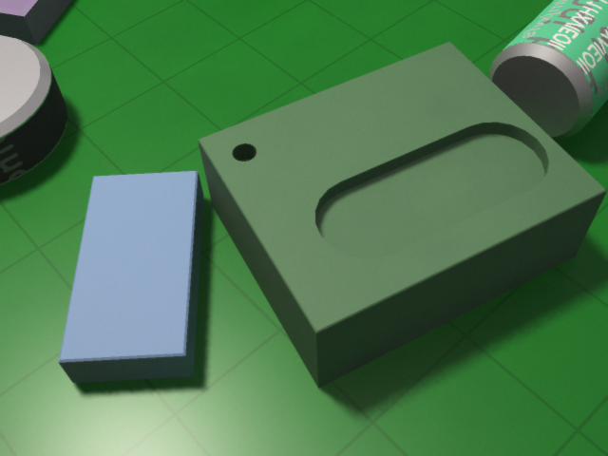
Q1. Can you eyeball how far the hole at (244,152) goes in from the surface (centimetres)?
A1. 1.0

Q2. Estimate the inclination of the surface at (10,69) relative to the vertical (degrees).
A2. 90

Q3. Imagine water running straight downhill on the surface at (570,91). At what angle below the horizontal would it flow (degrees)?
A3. 89

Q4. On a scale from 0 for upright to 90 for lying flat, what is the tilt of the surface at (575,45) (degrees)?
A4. 75

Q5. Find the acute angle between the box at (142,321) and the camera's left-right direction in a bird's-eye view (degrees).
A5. 88

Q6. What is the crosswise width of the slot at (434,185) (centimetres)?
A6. 4.0

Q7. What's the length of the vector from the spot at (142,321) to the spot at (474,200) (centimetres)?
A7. 14.0

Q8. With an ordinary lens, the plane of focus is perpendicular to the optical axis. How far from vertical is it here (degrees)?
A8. 53

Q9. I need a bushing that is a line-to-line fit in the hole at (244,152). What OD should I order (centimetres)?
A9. 1.0

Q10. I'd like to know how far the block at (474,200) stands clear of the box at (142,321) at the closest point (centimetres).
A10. 0.4

